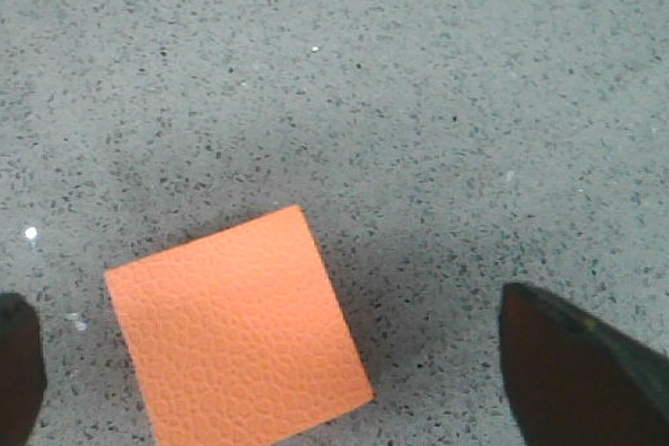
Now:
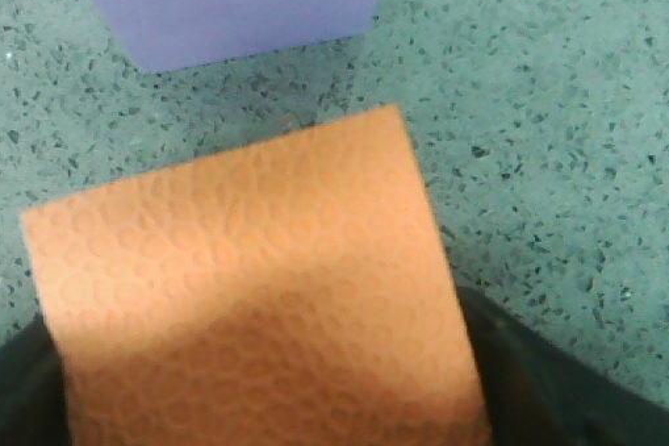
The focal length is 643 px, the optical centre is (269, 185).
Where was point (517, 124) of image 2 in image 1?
out of view
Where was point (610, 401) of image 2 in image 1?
on the gripper
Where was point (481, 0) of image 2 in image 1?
out of view
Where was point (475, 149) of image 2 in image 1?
out of view
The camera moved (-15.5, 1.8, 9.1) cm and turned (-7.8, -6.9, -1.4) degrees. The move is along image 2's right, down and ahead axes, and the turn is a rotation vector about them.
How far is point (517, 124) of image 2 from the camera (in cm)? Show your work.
In image 1: out of view, so can't triangulate
Depth ≈ 15.9 cm
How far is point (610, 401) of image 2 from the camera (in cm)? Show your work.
In image 1: it moves with the camera, so can't triangulate
Depth ≈ 7.5 cm
